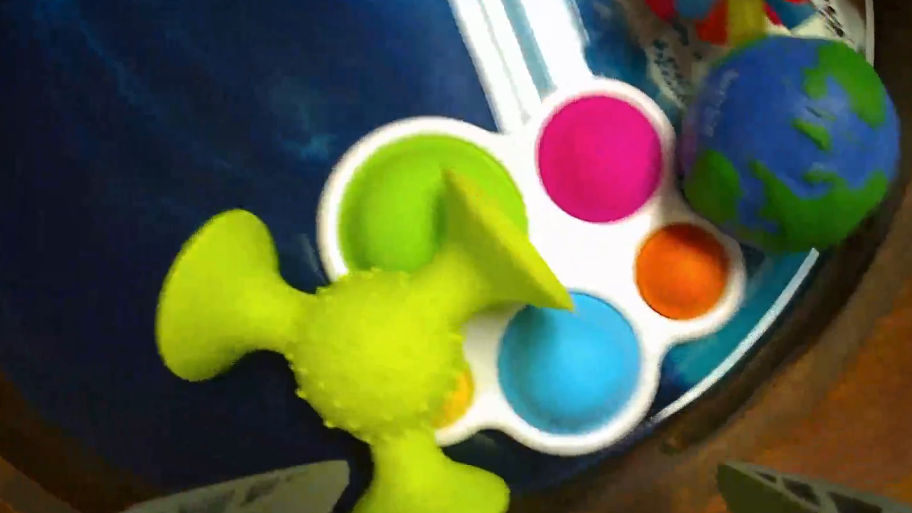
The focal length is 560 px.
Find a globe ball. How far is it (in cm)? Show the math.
Location: (790, 143)
Opposite edges: (739, 241), (844, 45)
Size in pixels = sqrt((844 - 739)^2 + (241 - 45)^2) = 222 px
True size ≈ 6.0 cm
Depth = focal length * true size / size in pixels = 560 * 6.0 / 222 = 15.1 cm
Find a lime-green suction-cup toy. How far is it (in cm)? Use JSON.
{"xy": [353, 337], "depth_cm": 13.5}
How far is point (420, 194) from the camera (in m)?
0.168
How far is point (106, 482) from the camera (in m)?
0.168
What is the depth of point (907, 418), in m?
0.224
